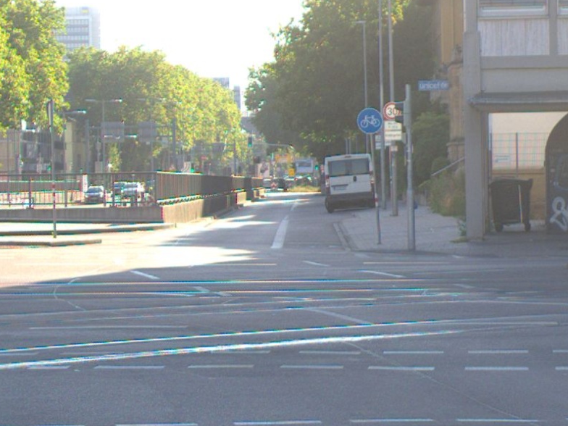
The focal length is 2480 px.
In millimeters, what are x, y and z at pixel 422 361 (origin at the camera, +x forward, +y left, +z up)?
(19487, -1083, -1158)

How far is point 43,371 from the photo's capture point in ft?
61.9

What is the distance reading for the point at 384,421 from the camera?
15.2 m

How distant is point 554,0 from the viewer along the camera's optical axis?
180 ft

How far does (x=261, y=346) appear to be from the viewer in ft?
69.9

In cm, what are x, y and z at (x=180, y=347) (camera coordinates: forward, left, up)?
(2138, 89, -115)

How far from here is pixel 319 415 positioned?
607 inches

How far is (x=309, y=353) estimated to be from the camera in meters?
20.3

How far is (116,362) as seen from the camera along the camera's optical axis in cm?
1965

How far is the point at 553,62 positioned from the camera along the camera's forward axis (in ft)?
180

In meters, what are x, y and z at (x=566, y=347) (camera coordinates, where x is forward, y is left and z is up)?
(20.85, -2.37, -1.12)

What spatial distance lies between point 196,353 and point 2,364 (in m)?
1.67

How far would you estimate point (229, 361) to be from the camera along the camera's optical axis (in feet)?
64.3
